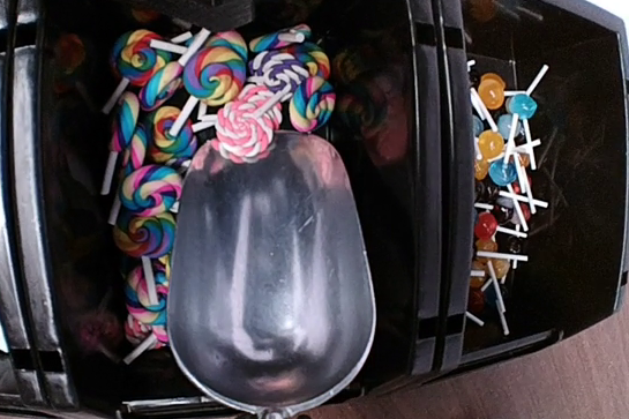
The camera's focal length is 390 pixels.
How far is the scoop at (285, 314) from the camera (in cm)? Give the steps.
Actual size ≈ 5.6 cm
Edges: (169, 332), (373, 302)
Size in pixels = √((373 - 169)² + (332 - 302)²) = 206 px
Distance from the camera = focal length · actual size / size in pixels = 390 · 5.6 / 206 = 10.6 cm
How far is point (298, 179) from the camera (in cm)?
13.2
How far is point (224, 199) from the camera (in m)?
0.13
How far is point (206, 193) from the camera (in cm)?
12.8
